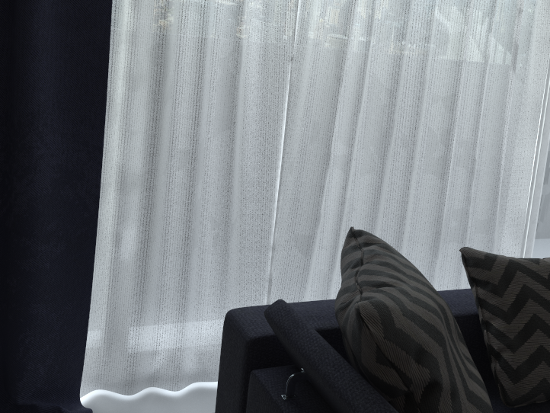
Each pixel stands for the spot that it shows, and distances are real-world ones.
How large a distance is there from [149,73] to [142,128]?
17 cm

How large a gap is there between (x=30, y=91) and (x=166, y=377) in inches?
41.1

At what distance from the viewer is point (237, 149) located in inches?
85.1

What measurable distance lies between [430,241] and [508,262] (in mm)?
700

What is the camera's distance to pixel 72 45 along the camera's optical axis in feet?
6.04

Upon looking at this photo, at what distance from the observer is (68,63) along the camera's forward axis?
72.7 inches

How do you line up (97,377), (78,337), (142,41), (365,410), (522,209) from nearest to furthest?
1. (365,410)
2. (142,41)
3. (78,337)
4. (97,377)
5. (522,209)

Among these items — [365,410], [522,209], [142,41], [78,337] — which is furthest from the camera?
[522,209]

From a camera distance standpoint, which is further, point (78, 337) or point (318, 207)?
point (318, 207)

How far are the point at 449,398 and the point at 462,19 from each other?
151cm

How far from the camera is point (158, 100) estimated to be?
1988 millimetres

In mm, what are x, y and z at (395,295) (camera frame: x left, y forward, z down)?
(-230, 1314, 167)

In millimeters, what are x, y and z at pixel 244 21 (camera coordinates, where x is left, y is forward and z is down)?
(96, 2027, -568)

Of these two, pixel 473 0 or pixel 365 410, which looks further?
pixel 473 0

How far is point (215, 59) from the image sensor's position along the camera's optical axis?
6.86ft

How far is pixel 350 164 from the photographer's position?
7.68 ft

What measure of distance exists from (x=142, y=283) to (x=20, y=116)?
65 cm

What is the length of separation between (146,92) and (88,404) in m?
0.99

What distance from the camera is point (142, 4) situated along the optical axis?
6.41ft

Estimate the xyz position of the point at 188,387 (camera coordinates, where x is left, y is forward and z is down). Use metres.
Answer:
(0.29, 2.36, 0.60)

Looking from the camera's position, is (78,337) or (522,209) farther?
(522,209)

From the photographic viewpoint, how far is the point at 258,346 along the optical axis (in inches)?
64.2

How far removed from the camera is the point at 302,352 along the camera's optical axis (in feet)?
4.59
